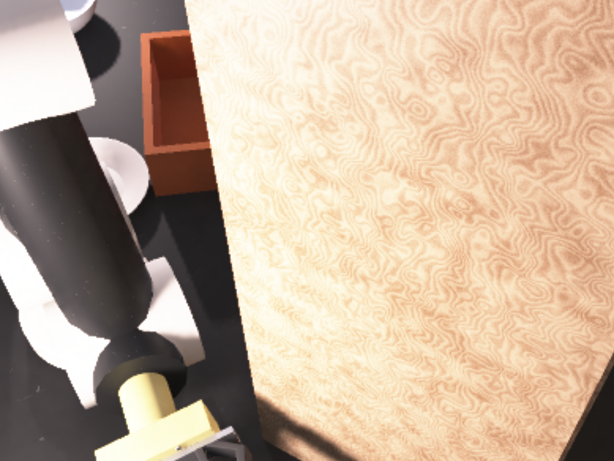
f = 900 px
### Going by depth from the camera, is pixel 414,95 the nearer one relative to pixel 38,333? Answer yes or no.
yes

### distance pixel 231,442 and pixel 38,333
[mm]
approx. 281 millimetres

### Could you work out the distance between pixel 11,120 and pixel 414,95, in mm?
approx. 359 millimetres

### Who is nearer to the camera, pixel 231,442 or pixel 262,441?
pixel 231,442

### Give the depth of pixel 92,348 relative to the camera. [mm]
approx. 836 millimetres

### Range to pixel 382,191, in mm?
approx. 486 millimetres

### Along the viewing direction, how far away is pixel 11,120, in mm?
approx. 665 millimetres

